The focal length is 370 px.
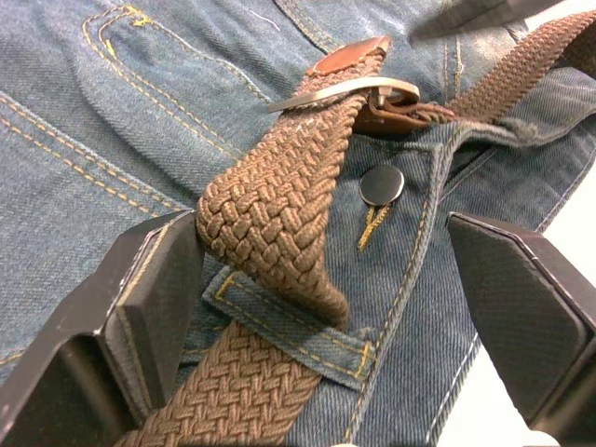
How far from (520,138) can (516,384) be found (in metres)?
0.144

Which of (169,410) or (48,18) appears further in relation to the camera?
(48,18)

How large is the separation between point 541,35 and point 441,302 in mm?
140

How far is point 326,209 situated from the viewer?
82 mm

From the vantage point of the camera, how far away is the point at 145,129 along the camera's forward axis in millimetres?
144

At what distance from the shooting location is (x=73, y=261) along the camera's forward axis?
0.116 meters

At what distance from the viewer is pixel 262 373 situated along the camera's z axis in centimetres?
9.8

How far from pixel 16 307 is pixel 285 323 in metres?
0.077

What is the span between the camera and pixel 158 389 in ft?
0.217

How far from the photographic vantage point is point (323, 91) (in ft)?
0.376

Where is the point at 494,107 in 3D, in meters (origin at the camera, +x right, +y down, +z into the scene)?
(0.092, -0.053, 0.170)

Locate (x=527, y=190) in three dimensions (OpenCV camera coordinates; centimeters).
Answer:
(10.9, -1.5, 17.3)

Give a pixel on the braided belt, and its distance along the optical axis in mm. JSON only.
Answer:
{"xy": [269, 223], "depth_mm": 81}

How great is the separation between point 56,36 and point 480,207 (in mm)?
199

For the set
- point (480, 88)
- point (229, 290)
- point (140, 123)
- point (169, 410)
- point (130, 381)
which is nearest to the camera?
point (130, 381)

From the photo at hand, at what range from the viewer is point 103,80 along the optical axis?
15.0 cm

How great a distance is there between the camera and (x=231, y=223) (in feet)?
0.276
